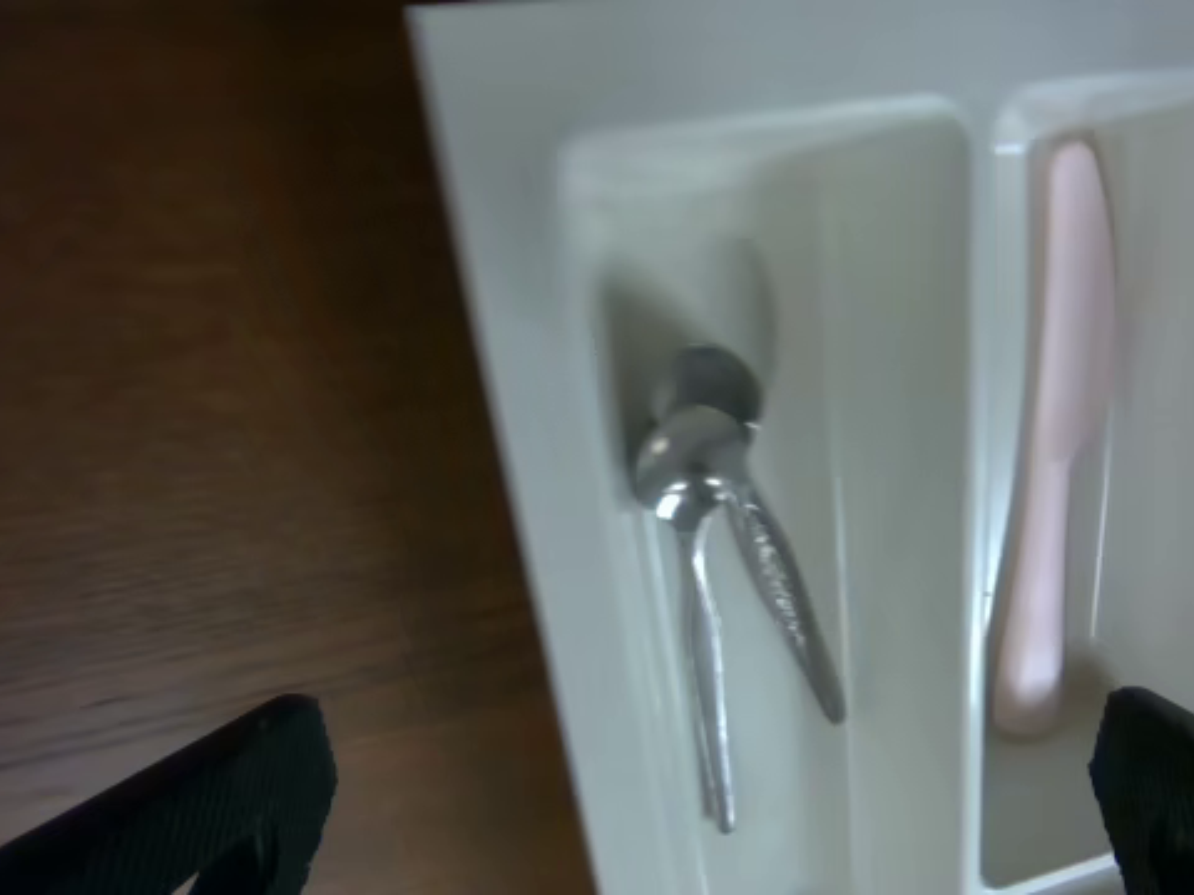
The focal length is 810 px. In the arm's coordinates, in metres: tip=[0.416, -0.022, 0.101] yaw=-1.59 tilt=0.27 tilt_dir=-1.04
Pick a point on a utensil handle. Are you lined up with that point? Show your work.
Utensil handle: at (702, 617)
Where the gripper would land: (617, 467)
Offset right in the picture ≈ 0.023 m
Offset up in the picture ≈ -0.050 m
Picture right, in the arm's axes = (cos(yaw), sin(yaw)) = (cos(-1.59), sin(-1.59)) = (-0.019, -1.000)
Picture up, in the arm's axes = (-sin(yaw), cos(yaw)) = (1.000, -0.019)
Move = offset right · picture right + offset up · picture up = 0.023 · (-0.019, -1.000) + (-0.050) · (1.000, -0.019) = (-0.050, -0.022) m
Goal = tip + move = (0.416, -0.022) + (-0.050, -0.022) = (0.366, -0.044) m
Distance to move = √((-0.050)² + (-0.022)²) = 0.055 m
Lined up (within 0.02 m)? 0.055 ≥ 0.02, so no
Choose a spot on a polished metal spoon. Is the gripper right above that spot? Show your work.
Polished metal spoon: at (707, 389)
Where the gripper would land: (617, 467)
Offset right in the picture ≈ 0.021 m
Offset up in the picture ≈ 0.017 m
Picture right, in the arm's axes = (cos(yaw), sin(yaw)) = (cos(-1.59), sin(-1.59)) = (-0.019, -1.000)
Picture up, in the arm's axes = (-sin(yaw), cos(yaw)) = (1.000, -0.019)
Move = offset right · picture right + offset up · picture up = 0.021 · (-0.019, -1.000) + 0.017 · (1.000, -0.019) = (0.017, -0.021) m
Goal = tip + move = (0.416, -0.022) + (0.017, -0.021) = (0.433, -0.043) m
Distance to move = √(0.017² + (-0.021)²) = 0.027 m
Lined up (within 0.02 m)? 0.027 ≥ 0.02, so no
